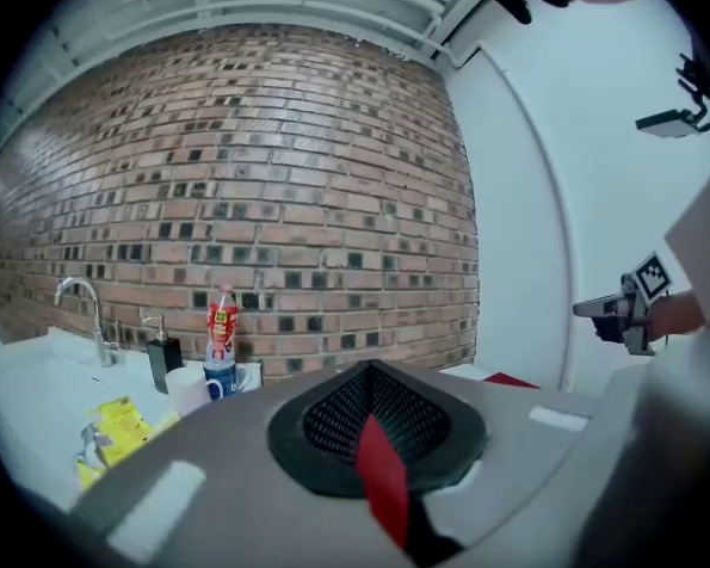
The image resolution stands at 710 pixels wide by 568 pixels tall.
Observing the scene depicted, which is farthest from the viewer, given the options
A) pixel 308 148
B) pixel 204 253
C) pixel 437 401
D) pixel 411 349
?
pixel 411 349

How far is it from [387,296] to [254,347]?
417 mm

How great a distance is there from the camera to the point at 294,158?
466 millimetres

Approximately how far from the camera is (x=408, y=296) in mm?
592

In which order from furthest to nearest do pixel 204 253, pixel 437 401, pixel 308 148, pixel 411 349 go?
pixel 411 349 → pixel 308 148 → pixel 204 253 → pixel 437 401

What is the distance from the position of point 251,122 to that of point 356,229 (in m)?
0.507

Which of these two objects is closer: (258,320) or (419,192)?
(258,320)

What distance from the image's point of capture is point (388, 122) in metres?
0.561

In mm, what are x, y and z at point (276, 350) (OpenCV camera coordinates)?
(-219, 185, 468)

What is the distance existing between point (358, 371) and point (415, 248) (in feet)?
1.867

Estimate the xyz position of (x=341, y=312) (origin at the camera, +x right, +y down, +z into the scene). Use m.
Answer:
(-0.038, 0.082, 0.524)

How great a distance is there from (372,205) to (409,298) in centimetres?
33.3

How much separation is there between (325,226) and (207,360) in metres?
0.449

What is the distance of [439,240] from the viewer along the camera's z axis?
0.633 metres

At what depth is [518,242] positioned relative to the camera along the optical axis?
1.709 feet

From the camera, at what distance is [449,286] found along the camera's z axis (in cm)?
64.9

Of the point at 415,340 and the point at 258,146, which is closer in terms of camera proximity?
the point at 258,146

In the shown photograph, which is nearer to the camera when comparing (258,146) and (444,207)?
(258,146)

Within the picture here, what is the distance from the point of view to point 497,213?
597 millimetres

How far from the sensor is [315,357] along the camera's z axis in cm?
50.1

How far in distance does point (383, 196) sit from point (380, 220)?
0.089 metres

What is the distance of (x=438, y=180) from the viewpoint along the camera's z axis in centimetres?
63.3

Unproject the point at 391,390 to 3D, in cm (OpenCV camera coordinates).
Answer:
(2.0, 5.9, 9.0)
